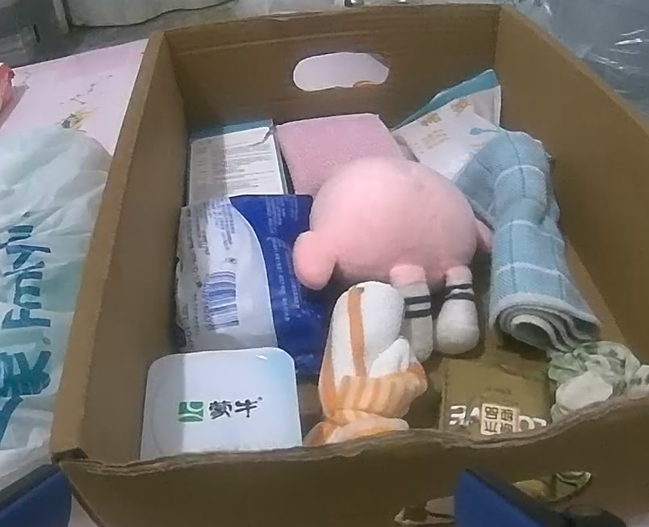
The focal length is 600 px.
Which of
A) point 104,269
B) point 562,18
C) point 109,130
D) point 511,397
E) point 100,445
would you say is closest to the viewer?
point 100,445

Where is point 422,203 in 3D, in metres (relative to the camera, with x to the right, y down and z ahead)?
(0.053, -0.033, 0.324)

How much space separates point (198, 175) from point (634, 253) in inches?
12.05

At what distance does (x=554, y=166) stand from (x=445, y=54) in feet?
0.46

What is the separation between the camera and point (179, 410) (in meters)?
0.24

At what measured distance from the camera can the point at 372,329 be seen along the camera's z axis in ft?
0.94

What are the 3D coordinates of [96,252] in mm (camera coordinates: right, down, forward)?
(-92, -6, 233)

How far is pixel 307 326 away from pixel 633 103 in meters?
0.71

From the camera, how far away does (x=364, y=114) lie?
19.16 inches

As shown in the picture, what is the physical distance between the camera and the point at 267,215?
353 millimetres

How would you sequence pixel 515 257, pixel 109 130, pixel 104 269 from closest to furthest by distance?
pixel 104 269 < pixel 515 257 < pixel 109 130

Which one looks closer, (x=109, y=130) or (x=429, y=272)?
(x=429, y=272)

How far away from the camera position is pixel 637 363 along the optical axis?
28.8cm

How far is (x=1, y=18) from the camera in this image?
5.417 feet

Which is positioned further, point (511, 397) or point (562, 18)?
point (562, 18)

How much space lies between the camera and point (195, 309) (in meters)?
0.31

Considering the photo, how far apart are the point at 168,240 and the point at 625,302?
0.907ft

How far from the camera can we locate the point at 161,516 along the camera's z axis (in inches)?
6.99

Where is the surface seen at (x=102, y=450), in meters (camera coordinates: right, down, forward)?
(-0.073, 0.061, 0.182)

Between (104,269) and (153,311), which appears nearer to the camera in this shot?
(104,269)

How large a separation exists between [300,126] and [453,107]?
12.3 centimetres

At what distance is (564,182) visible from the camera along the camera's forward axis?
404 mm
